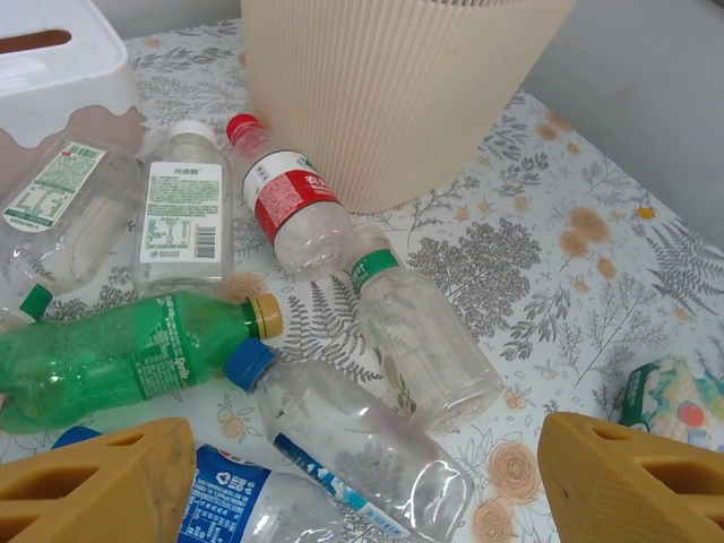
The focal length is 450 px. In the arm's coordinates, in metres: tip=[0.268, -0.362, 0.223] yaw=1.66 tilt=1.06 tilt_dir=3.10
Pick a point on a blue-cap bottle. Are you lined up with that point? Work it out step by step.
Blue-cap bottle: pixel (351, 441)
Going straight down, the gripper lands at: (298, 517)
Error right in the picture ≈ 0.028 m
Error up in the picture ≈ 0.039 m
Picture right, in the arm's axes = (cos(yaw), sin(yaw)) = (cos(1.66), sin(1.66)) = (-0.089, 0.996)
Picture up, in the arm's axes = (-sin(yaw), cos(yaw)) = (-0.996, -0.089)
Move = error right × picture right + error up × picture up = 0.028 × (-0.089, 0.996) + 0.039 × (-0.996, -0.089) = (-0.041, 0.024) m
Target = tip + move = (0.268, -0.362) + (-0.041, 0.024) = (0.227, -0.338) m
Distance to move = √((-0.041)² + 0.024²) = 0.048 m
Lined up (within 0.02 m)? 0.048 ≥ 0.02, so no
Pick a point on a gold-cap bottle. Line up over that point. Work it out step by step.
Gold-cap bottle: pixel (125, 356)
Going straight down, the gripper lands at: (298, 517)
Error right in the picture ≈ -0.102 m
Error up in the picture ≈ 0.076 m
Picture right, in the arm's axes = (cos(yaw), sin(yaw)) = (cos(1.66), sin(1.66)) = (-0.089, 0.996)
Picture up, in the arm's axes = (-sin(yaw), cos(yaw)) = (-0.996, -0.089)
Move = error right × picture right + error up × picture up = -0.102 × (-0.089, 0.996) + 0.076 × (-0.996, -0.089) = (-0.067, -0.108) m
Target = tip + move = (0.268, -0.362) + (-0.067, -0.108) = (0.201, -0.470) m
Distance to move = √((-0.067)² + (-0.108)²) = 0.127 m
Already lined up (within 0.02 m)? 0.127 ≥ 0.02, so no
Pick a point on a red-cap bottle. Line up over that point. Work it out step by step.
Red-cap bottle: pixel (289, 204)
Going straight down, the gripper lands at: (298, 517)
Error right in the picture ≈ -0.021 m
Error up in the picture ≈ 0.194 m
Picture right, in the arm's axes = (cos(yaw), sin(yaw)) = (cos(1.66), sin(1.66)) = (-0.089, 0.996)
Picture up, in the arm's axes = (-sin(yaw), cos(yaw)) = (-0.996, -0.089)
Move = error right × picture right + error up × picture up = -0.021 × (-0.089, 0.996) + 0.194 × (-0.996, -0.089) = (-0.191, -0.038) m
Target = tip + move = (0.268, -0.362) + (-0.191, -0.038) = (0.077, -0.400) m
Distance to move = √((-0.191)² + (-0.038)²) = 0.195 m
Already lined up (within 0.02 m)? 0.195 ≥ 0.02, so no
